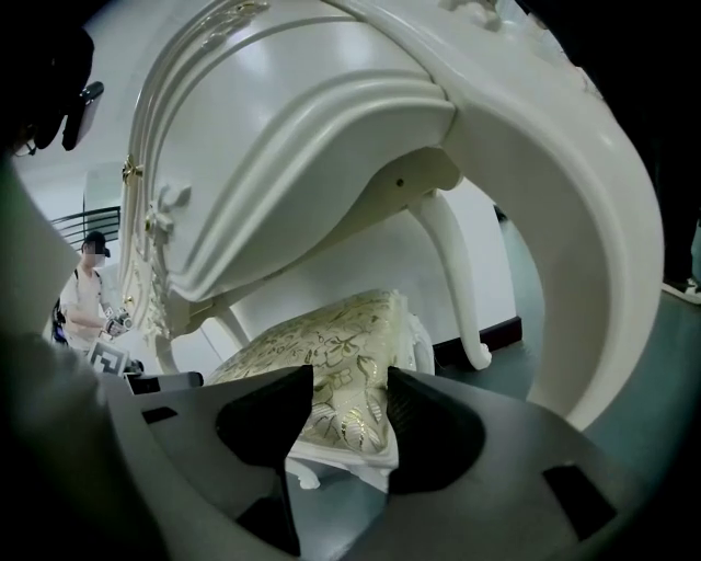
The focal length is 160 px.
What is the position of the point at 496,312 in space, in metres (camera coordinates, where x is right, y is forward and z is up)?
(0.480, 0.441, -0.093)

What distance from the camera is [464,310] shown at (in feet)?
1.231

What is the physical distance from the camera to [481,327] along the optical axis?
18.27 inches

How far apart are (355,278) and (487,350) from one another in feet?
1.540

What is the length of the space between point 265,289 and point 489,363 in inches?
32.18

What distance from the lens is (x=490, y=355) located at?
377mm

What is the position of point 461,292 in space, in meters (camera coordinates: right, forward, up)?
(0.272, 0.365, -0.018)

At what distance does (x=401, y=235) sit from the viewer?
1.514ft

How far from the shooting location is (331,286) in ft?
1.864

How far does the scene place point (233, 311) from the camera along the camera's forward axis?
0.724 meters

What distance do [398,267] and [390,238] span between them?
9.3 cm

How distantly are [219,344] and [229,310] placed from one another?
47.5 cm

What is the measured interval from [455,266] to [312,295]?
46.4cm

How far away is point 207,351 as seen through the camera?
1.003 m

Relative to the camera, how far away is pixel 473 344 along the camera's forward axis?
38.7 cm

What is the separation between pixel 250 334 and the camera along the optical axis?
0.743m

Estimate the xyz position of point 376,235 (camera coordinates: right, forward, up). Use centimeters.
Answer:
(7.5, 47.9, 14.8)
